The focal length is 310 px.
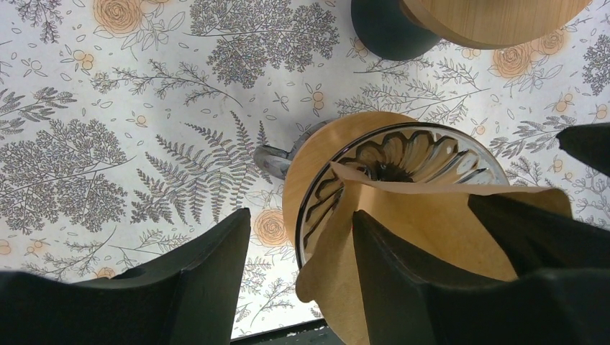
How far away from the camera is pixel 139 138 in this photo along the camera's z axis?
0.282m

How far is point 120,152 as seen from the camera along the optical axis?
283 millimetres

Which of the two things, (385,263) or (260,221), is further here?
(260,221)

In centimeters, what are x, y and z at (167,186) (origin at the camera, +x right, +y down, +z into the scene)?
(-13.2, 1.0, 29.3)

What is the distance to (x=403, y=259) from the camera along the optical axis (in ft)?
0.282

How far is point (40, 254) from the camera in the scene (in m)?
0.293

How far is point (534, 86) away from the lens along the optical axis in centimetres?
30.8

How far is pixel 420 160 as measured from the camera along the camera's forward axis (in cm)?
15.6

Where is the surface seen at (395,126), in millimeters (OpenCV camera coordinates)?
(39, -22, 137)

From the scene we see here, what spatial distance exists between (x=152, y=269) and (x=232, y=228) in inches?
1.55

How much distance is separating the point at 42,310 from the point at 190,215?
0.906 ft

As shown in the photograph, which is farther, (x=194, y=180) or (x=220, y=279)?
(x=194, y=180)

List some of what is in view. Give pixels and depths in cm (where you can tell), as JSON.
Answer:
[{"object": "brown filter", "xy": [431, 223]}, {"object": "dripper", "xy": [410, 151], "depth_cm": 15.2}]

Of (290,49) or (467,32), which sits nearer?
(467,32)

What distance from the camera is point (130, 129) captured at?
0.280 metres

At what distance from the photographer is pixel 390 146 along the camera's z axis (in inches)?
5.84

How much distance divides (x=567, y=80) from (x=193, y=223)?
40.1cm

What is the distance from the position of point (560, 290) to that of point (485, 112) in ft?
1.061
